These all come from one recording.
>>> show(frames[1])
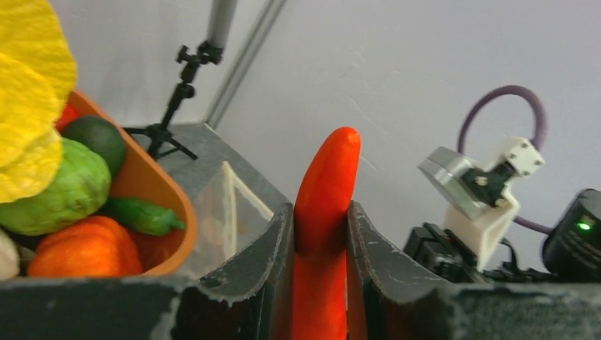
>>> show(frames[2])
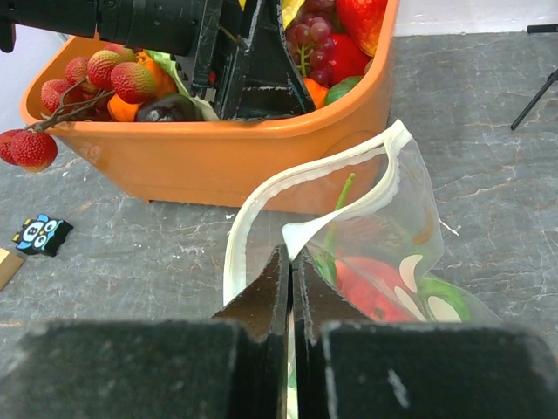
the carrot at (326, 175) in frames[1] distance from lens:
12.6cm.
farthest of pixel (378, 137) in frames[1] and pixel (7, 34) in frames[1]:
Pixel (378, 137) in frames[1].
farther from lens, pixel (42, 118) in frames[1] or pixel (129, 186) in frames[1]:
Pixel (129, 186) in frames[1].
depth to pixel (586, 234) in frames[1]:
19.7cm.
